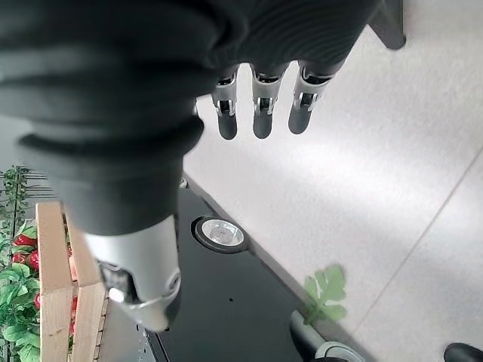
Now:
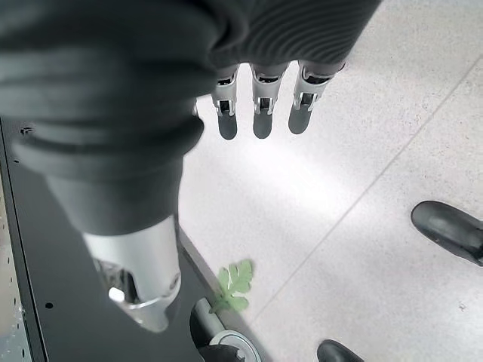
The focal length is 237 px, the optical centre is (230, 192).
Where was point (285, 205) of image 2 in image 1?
[368, 201]
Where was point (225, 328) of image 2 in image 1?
[325, 339]
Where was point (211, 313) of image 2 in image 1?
[306, 324]
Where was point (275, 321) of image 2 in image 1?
[382, 329]
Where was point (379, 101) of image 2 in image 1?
[459, 68]
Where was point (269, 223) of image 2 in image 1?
[352, 223]
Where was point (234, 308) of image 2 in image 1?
[330, 317]
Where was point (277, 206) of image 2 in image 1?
[357, 204]
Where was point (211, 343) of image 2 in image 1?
[317, 356]
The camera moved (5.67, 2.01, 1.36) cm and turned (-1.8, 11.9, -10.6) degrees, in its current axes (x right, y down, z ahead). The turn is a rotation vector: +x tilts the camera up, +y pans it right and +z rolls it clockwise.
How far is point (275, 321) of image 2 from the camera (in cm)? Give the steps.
Match in image 1: (382, 329)
Lens distortion: small
Corrected for the turn = (382, 329) rotated by (1.8, -11.9, 10.6) degrees = (295, 326)
Shift in x = 295 - 275 = 20 px
Pixels from centre = 295 - 230 = 65 px
Depth = (focal length * move right - pixels from centre * move ahead) / shift = (237 * 5.67 - 65 * 1.36) / 20 = (1343.79 - 88.4) / 20 = 1255.39 / 20 = 62.8 cm
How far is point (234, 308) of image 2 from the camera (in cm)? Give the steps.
Match in image 1: (330, 317)
Lens distortion: small
Corrected for the turn = (330, 317) rotated by (1.8, -11.9, 10.6) degrees = (253, 312)
Shift in x = 253 - 234 = 19 px
Pixels from centre = 253 - 230 = 23 px
Depth = (focal length * move right - pixels from centre * move ahead) / shift = (237 * 5.67 - 23 * 1.36) / 19 = (1343.79 - 31.28) / 19 = 1312.51 / 19 = 69.1 cm
